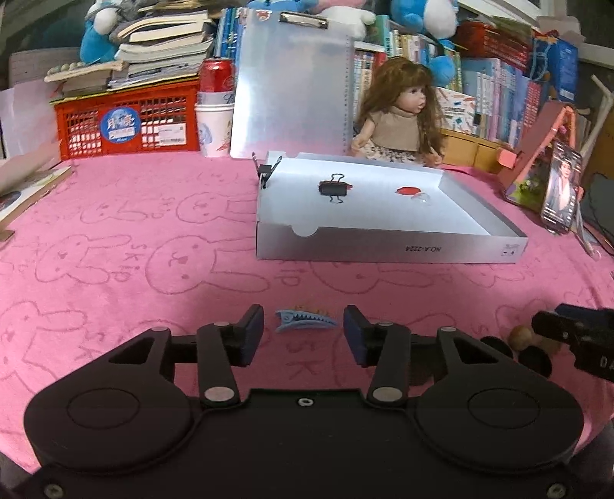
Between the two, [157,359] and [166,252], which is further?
[166,252]

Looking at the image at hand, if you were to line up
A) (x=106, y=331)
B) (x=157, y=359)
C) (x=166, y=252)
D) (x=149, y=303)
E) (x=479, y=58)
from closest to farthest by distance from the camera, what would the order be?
(x=157, y=359), (x=106, y=331), (x=149, y=303), (x=166, y=252), (x=479, y=58)

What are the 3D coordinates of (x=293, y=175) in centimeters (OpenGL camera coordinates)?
(-1.7, 9.6, -41.1)

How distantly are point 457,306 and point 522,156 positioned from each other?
462 mm

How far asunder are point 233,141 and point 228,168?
0.067 metres

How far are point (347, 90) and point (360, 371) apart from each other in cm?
50.7

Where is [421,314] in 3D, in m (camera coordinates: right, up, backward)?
(0.088, -0.056, -0.200)

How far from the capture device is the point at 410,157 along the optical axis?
52.5cm

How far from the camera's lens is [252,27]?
0.431 m

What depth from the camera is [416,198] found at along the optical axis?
1.303 ft

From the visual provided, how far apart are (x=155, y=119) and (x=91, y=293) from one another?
0.443 metres

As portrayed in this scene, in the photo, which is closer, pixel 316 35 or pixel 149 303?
pixel 149 303

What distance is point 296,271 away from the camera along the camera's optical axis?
0.760 ft

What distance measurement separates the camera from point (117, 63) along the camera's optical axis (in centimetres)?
37.6

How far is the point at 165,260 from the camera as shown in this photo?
0.225 metres

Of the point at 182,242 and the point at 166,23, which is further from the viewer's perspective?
the point at 166,23

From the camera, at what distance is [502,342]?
167mm

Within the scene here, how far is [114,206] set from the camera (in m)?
0.298

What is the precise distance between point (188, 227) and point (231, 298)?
0.114 m

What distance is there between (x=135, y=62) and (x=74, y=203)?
32.1cm

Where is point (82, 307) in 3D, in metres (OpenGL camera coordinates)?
(-0.168, -0.050, -0.163)

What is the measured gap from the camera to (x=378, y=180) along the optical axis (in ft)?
1.418

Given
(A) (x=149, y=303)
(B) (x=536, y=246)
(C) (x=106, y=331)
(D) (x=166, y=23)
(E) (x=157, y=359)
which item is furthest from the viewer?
(D) (x=166, y=23)
